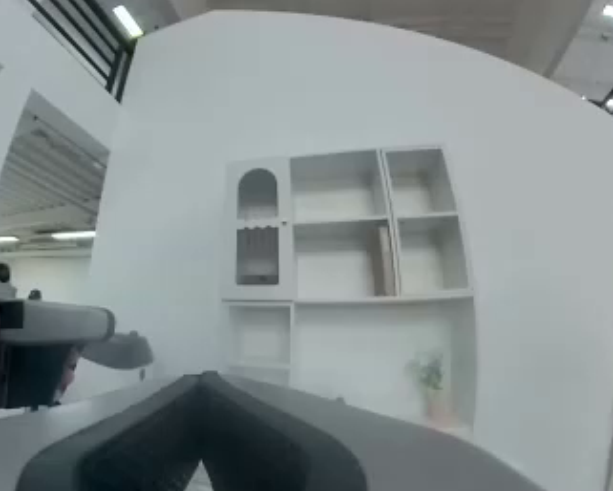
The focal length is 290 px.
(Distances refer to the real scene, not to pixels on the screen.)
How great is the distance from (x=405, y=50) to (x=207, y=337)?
216.7 cm

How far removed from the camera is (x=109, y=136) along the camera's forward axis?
1710 millimetres

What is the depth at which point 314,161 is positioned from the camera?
137.4 centimetres

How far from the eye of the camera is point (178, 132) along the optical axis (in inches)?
66.82

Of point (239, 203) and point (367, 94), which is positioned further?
point (367, 94)

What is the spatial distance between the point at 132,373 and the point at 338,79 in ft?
6.44

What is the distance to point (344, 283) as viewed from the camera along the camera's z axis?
4.652 ft

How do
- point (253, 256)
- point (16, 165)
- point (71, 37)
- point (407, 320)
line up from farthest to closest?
point (16, 165) > point (71, 37) > point (407, 320) > point (253, 256)

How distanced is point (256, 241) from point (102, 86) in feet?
5.86

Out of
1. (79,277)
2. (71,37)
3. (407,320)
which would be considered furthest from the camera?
(79,277)

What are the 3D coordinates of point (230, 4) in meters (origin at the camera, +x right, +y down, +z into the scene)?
(-1.014, -4.134, 3.956)

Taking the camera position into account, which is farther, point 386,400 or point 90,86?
point 90,86

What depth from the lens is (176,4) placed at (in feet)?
11.03

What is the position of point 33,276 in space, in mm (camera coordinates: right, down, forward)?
(-4608, 612, 3509)

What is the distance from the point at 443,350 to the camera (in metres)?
1.32

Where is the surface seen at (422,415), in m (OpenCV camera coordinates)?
(0.557, 0.744, 1.242)

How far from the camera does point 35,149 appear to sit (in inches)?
63.85

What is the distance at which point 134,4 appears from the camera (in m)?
3.30

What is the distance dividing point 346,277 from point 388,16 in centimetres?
530.4

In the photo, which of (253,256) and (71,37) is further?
(71,37)

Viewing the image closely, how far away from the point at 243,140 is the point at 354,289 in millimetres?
1044

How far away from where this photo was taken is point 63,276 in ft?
11.33

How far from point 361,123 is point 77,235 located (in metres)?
3.98
